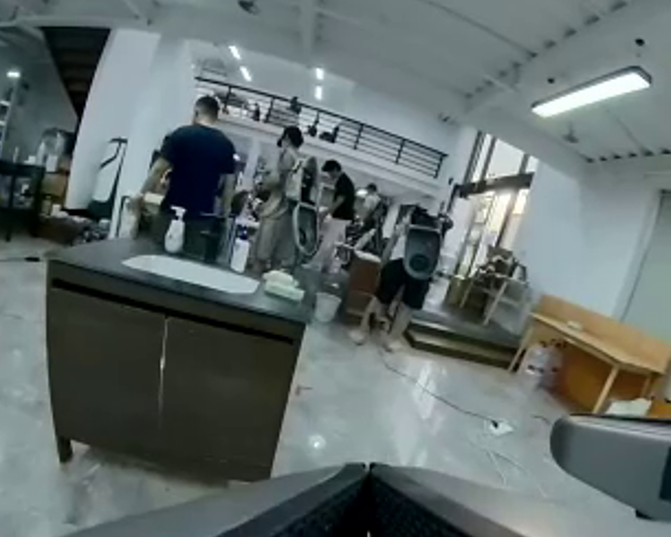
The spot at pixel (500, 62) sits 8.5 ft from the camera.
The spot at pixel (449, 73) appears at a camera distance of 10.3 ft.
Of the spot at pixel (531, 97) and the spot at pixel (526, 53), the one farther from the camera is the spot at pixel (531, 97).
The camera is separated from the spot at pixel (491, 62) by 8.6 ft.
